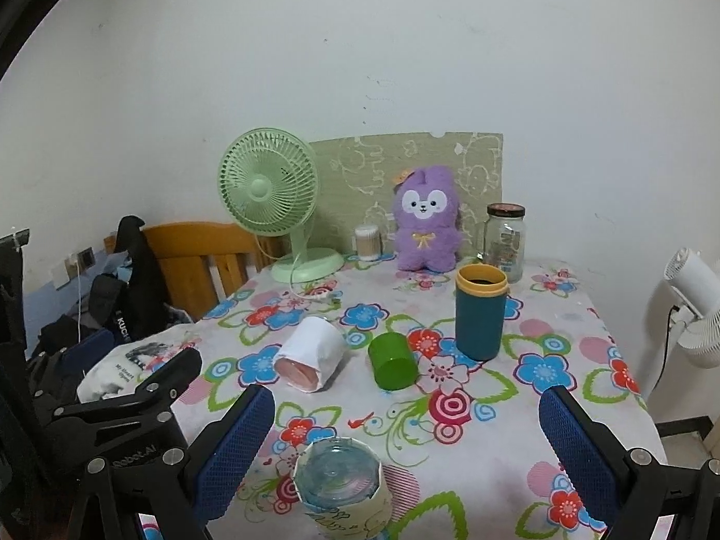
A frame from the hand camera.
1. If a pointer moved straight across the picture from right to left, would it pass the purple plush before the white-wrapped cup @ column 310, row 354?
Yes
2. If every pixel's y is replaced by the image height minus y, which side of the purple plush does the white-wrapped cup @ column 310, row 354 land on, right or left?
Left
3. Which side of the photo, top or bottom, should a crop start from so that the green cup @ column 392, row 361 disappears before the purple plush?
Bottom
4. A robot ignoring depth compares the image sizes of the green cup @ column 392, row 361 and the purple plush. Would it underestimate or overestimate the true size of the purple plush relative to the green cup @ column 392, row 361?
Underestimate
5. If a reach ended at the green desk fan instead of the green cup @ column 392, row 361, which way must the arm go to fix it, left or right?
Right
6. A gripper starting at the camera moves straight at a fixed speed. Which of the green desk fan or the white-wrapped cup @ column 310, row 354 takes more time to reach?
The green desk fan
